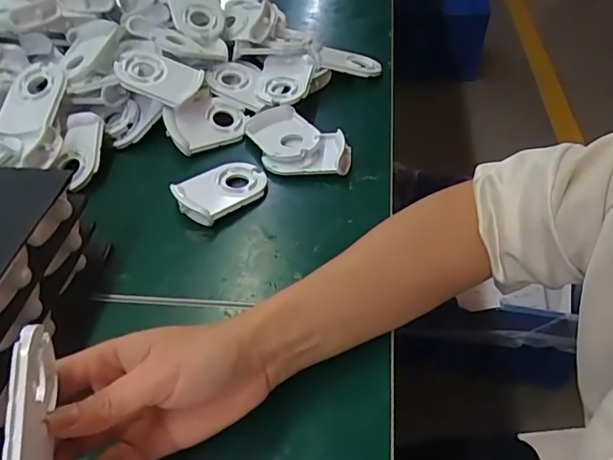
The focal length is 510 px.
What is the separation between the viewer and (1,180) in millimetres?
381

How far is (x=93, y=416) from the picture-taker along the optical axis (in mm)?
258

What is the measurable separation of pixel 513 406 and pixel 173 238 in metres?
1.150

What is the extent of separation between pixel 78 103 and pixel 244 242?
0.246 m

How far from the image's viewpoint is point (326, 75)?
61.1cm

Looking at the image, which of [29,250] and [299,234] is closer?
[29,250]

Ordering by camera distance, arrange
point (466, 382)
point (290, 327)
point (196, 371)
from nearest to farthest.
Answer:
point (196, 371) → point (290, 327) → point (466, 382)

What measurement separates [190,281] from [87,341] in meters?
0.089

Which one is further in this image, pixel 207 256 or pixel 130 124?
pixel 130 124

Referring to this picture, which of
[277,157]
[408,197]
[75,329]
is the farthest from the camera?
[408,197]

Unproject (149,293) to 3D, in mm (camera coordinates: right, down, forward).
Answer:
(-122, 49, 401)

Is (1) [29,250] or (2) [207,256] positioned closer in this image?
(1) [29,250]

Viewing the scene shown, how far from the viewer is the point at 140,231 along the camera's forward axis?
1.504ft

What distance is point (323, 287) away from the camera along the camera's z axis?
332mm

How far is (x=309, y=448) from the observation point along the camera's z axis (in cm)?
30.9

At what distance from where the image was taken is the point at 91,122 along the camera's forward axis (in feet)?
1.707

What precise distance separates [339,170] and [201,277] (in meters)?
0.164

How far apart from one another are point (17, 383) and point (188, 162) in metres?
0.335

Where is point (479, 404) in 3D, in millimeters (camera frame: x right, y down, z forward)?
(444, 448, 1291)

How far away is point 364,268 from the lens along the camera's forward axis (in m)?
0.346

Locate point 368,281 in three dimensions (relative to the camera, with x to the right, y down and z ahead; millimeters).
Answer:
(42, 35, 343)

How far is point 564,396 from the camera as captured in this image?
1.265m

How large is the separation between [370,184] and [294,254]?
11.1 centimetres
